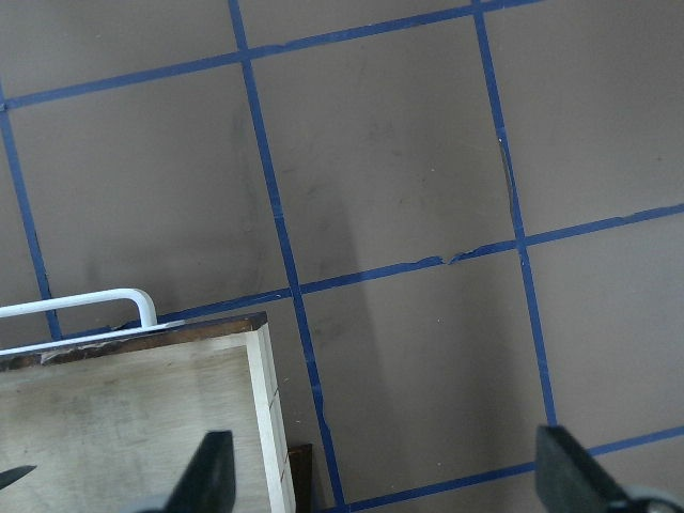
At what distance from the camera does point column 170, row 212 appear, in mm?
495 millimetres.

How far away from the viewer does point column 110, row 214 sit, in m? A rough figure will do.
0.49 metres.

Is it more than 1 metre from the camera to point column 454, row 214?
No.

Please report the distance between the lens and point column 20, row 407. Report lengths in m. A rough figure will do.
0.38 metres.

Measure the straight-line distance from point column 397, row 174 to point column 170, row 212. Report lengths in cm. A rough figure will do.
23 centimetres.

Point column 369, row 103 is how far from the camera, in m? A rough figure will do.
0.50 metres.

